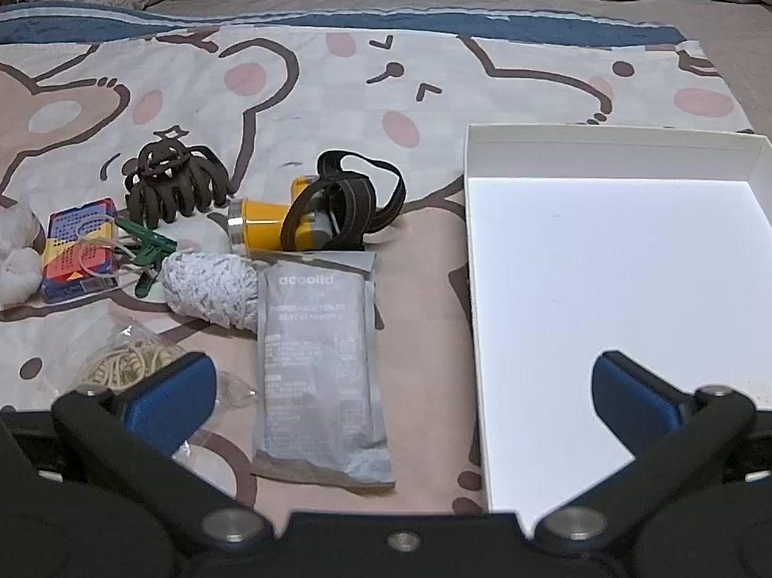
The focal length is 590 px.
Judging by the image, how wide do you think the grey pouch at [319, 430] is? 65 mm
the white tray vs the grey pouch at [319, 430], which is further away the white tray
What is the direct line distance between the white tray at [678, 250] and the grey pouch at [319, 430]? 286 mm
